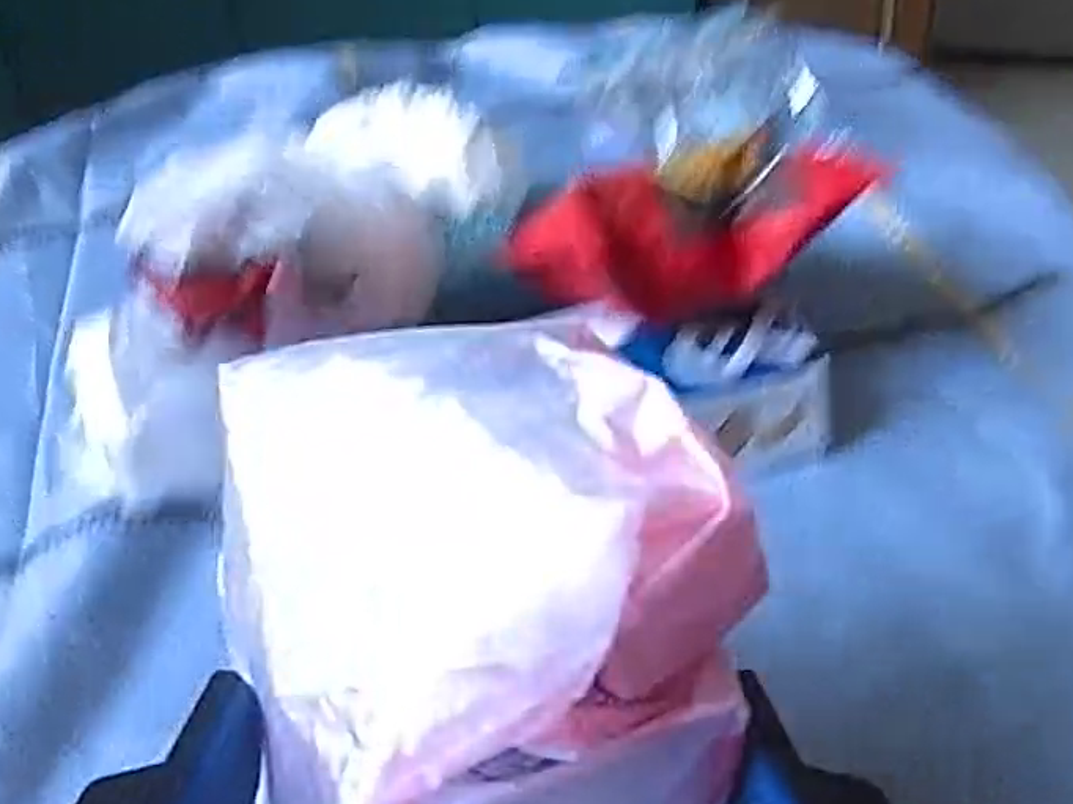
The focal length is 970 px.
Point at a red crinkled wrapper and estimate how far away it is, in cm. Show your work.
Location: (609, 236)
Opposite edges: (509, 261), (828, 224)
Apparent size = √((828 − 509)² + (261 − 224)²) = 321 px
Actual size ≈ 7.3 cm
Depth = focal length × actual size ÷ apparent size = 970 × 7.3 ÷ 321 = 22.1 cm
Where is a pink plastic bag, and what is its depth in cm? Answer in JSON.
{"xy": [486, 556], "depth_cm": 10.0}
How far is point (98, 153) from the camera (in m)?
0.359
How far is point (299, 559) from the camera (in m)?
0.110
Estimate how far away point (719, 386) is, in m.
0.208
